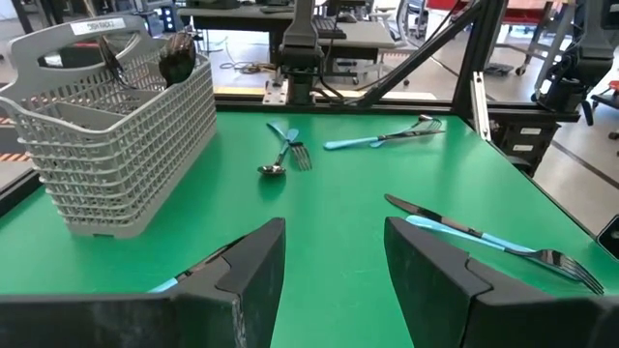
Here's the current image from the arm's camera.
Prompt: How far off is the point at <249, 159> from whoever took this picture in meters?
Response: 0.516 meters

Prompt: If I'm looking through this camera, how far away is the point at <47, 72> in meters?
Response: 0.323 meters

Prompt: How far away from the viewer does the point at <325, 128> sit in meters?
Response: 0.629 meters

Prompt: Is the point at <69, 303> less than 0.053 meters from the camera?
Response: yes

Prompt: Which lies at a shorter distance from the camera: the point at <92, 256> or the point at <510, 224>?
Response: the point at <92, 256>

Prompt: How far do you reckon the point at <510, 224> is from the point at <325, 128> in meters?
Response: 0.361 meters

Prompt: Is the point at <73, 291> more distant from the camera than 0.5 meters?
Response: no

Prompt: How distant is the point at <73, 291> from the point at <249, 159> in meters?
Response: 0.288 meters

